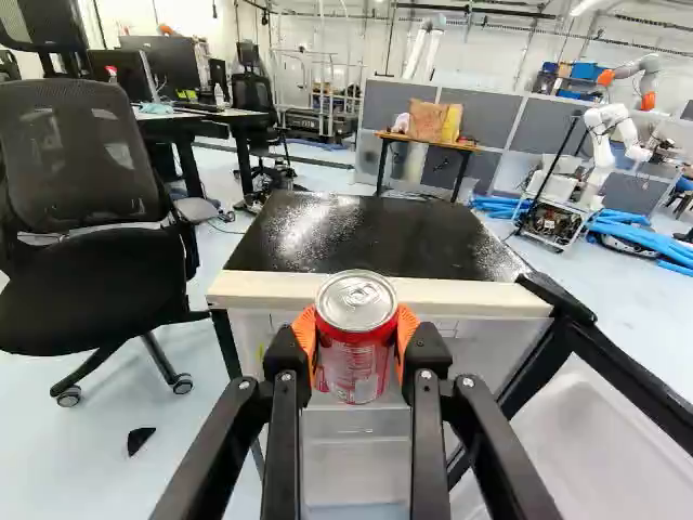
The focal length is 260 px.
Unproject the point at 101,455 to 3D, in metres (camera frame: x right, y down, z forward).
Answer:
(-0.806, 0.585, 0.784)

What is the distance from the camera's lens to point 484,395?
0.379 feet

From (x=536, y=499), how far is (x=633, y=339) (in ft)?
7.278

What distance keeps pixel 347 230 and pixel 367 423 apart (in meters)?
0.498

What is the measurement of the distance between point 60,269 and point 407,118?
269.2 centimetres

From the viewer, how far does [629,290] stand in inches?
78.53

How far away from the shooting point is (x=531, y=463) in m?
0.089

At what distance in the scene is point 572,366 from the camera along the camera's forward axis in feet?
1.037

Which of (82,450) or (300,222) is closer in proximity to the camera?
(300,222)

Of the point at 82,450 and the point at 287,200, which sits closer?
the point at 287,200

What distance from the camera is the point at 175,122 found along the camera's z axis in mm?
1634

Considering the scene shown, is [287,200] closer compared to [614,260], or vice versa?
[287,200]

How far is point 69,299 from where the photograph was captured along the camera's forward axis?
2.175ft

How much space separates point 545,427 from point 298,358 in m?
0.351

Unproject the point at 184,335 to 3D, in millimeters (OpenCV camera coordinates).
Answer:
(-792, 299, 1189)

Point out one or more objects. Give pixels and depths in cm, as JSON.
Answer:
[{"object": "red can", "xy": [355, 358], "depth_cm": 17.3}]

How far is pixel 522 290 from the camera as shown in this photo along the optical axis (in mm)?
357

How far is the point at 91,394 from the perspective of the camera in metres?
0.933
